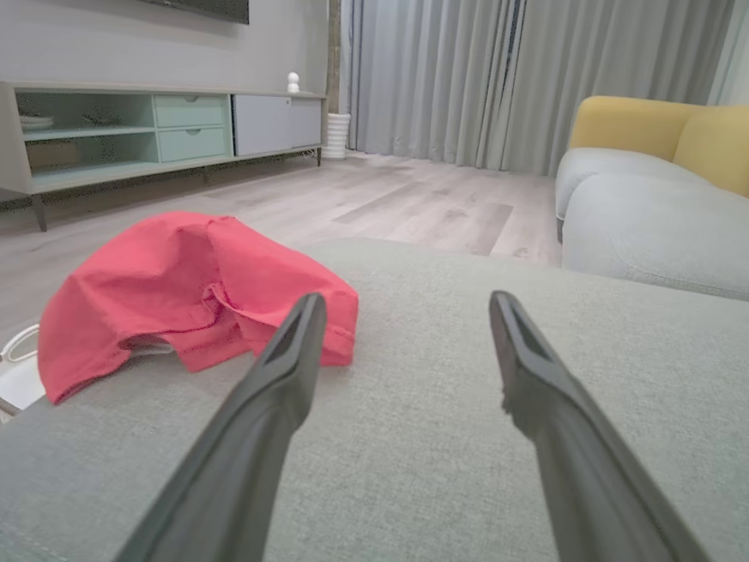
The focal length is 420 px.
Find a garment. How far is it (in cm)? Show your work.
Pixel: (190, 297)
Endpoints: (41, 317), (341, 278)
Size in pixels = sqrt((341 - 41)^2 + (317 - 278)^2) = 303 px
True size: about 21.8 cm
Depth = focal length * true size / size in pixels = 420 * 21.8 / 303 = 30.2 cm
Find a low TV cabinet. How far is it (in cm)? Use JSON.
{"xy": [111, 129], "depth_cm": 164.5}
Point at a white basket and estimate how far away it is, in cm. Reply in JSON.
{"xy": [14, 377], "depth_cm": 58.9}
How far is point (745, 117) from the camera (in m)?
1.665
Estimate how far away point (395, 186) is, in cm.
268.6
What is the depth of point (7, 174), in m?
1.375
